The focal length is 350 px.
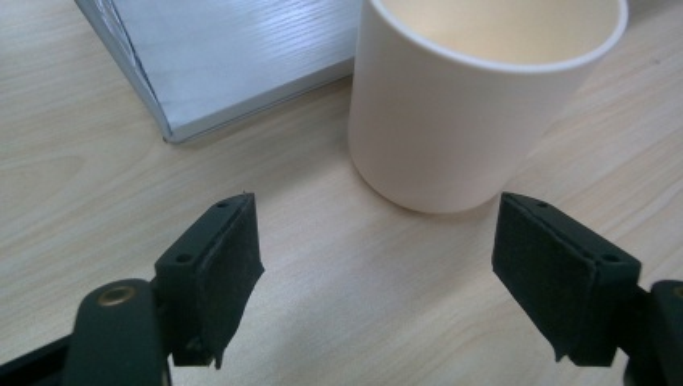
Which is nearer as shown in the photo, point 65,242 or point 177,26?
point 65,242

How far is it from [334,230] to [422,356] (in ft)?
0.21

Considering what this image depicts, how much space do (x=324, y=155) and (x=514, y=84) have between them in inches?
4.24

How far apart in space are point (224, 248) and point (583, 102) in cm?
22.9

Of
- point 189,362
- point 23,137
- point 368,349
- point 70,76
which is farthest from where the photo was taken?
point 70,76

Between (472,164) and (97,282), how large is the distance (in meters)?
0.16

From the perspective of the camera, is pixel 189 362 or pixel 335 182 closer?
pixel 189 362

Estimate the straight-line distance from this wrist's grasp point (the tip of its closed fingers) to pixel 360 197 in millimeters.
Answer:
61

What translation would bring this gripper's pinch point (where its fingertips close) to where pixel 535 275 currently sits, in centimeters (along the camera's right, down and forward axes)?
(3.6, 1.2, -3.1)

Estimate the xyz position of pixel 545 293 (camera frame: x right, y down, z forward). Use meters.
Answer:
(0.046, 0.023, 0.079)

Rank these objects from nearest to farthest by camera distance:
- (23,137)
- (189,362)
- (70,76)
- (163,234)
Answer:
(189,362)
(163,234)
(23,137)
(70,76)

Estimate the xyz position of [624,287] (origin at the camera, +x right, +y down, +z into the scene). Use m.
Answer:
(0.054, 0.018, 0.066)

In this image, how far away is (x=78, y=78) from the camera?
206 mm

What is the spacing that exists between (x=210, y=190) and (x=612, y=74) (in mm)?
256

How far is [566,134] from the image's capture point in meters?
0.20

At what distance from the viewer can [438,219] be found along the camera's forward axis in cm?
17.0

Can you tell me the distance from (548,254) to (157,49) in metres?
0.22

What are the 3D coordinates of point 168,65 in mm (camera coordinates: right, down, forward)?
(-96, -71, 192)

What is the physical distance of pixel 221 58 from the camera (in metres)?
0.20

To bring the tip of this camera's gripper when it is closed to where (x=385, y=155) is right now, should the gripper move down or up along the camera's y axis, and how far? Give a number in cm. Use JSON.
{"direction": "up", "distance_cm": 2.3}

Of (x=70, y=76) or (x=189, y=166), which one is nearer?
(x=189, y=166)

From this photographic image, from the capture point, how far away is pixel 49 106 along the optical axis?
0.639 feet

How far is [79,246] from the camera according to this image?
15.7 cm

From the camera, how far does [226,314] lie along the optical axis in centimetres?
7.9

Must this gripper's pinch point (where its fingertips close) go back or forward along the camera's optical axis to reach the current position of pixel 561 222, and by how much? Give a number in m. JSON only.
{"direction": "back", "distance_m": 0.033}

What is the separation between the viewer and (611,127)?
0.664 feet

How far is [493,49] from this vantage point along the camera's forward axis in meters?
0.16
